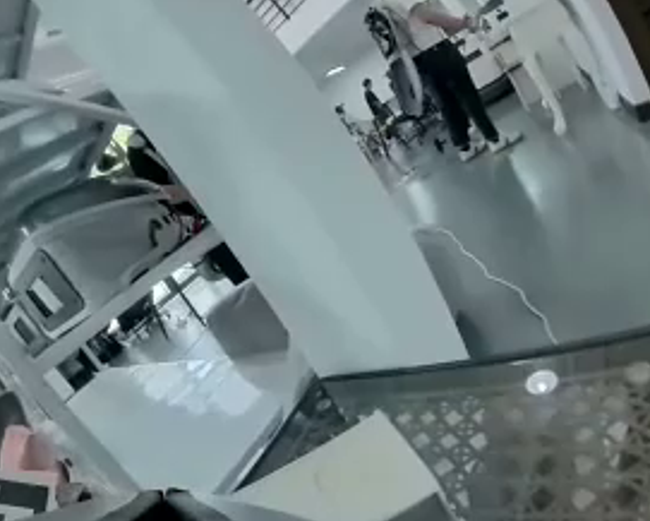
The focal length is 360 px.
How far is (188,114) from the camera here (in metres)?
0.584

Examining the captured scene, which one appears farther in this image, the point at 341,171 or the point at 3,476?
the point at 341,171

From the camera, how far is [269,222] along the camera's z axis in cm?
64.4

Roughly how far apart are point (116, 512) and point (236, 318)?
95.0 centimetres

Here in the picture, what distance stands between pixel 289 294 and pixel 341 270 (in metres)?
0.109

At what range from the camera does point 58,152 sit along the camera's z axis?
2.282ft

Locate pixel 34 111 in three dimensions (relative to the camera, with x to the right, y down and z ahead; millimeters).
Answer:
(-518, -312, 519)

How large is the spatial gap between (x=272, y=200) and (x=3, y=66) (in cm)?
86.1

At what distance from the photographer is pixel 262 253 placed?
66.6 centimetres

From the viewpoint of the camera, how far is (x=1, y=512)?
13.1 cm

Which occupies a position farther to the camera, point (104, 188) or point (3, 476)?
point (104, 188)

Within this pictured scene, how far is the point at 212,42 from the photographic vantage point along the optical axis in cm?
57.2

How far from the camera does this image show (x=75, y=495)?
17.6cm

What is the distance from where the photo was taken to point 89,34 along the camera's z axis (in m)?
0.530

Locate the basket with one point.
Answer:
(574,476)

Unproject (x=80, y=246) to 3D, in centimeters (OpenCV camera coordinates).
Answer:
(-41.2, -3.5, 52.7)

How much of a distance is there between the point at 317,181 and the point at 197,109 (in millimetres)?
240
